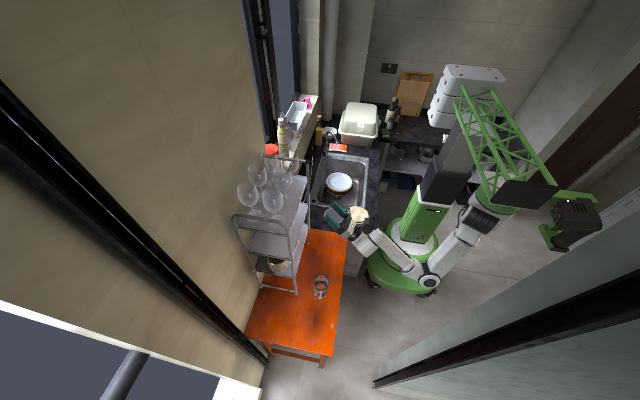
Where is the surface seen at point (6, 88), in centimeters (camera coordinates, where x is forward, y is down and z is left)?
(22.5, -10.6, 29.8)

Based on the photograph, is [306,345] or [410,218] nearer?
[306,345]

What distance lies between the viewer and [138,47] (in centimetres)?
38.3

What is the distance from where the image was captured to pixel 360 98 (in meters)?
2.457

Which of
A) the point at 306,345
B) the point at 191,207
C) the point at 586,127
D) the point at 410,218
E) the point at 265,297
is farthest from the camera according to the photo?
the point at 586,127

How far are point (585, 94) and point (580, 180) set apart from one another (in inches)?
64.30

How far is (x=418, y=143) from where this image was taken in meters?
2.092

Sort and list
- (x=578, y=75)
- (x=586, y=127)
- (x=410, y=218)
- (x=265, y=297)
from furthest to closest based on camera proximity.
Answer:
(x=586, y=127), (x=578, y=75), (x=410, y=218), (x=265, y=297)

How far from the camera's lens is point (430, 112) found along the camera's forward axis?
1.352 meters

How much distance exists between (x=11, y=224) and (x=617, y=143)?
153.83 inches

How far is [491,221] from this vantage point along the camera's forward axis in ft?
2.826

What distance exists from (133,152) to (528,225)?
128.63 inches

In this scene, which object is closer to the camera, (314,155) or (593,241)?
(593,241)

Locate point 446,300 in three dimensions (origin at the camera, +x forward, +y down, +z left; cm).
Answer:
(194.9, 82.9, -104.3)

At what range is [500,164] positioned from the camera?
0.745m

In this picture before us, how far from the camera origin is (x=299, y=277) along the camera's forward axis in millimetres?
1244

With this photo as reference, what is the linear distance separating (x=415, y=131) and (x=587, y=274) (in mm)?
2044

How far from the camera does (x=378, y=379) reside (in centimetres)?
143.8

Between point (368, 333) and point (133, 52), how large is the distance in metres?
1.982

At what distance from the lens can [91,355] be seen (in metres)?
3.631

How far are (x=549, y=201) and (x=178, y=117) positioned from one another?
1.042 meters

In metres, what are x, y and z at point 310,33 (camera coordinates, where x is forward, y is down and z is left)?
(1.703, -1.201, 0.069)

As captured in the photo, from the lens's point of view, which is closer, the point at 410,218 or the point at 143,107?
the point at 143,107
